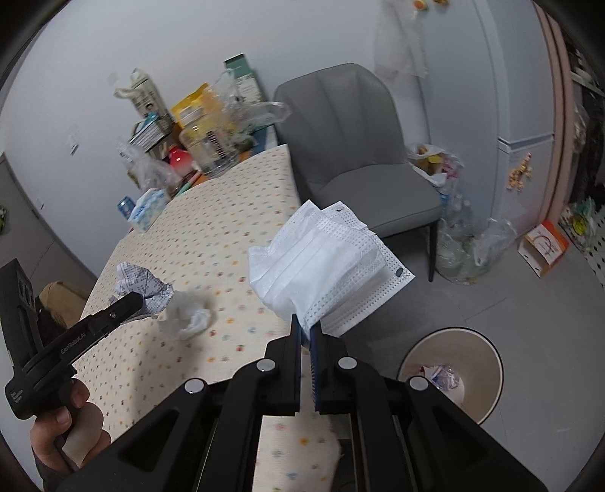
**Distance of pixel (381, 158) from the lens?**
Around 87.6 cm

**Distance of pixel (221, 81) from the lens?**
Around 48.7 cm

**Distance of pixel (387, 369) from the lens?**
Around 78.3 cm

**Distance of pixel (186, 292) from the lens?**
Around 30.2 cm

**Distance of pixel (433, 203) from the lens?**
Around 64.3 cm

